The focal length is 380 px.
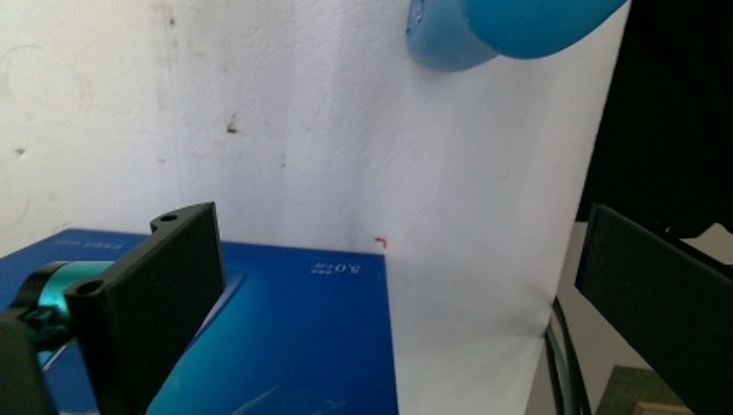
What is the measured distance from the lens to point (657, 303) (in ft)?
0.247

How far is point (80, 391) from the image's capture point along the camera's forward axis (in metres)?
0.134

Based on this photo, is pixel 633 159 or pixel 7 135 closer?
pixel 7 135

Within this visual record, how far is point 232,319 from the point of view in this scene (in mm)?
200

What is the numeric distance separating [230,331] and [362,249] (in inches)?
4.94

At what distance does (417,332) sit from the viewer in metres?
0.315

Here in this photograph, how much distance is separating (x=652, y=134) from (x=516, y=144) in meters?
0.161

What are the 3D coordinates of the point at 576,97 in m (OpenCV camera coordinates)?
(0.144, -0.076, 0.257)

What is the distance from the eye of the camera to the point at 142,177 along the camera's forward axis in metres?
0.275

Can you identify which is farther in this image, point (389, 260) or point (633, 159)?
point (633, 159)

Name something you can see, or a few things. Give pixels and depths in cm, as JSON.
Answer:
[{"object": "blue box", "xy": [303, 338], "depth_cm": 19.0}, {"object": "bottle", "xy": [509, 26], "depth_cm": 10.7}]

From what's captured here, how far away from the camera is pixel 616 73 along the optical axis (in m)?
0.319

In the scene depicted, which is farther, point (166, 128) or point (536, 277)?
point (536, 277)

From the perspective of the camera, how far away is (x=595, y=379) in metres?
1.129

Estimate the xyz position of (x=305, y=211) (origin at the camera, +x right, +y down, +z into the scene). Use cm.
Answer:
(-4.6, 0.3, 28.3)

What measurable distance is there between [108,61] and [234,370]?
0.731 ft

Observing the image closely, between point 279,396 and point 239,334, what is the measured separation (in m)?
0.047

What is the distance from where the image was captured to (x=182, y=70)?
0.826ft
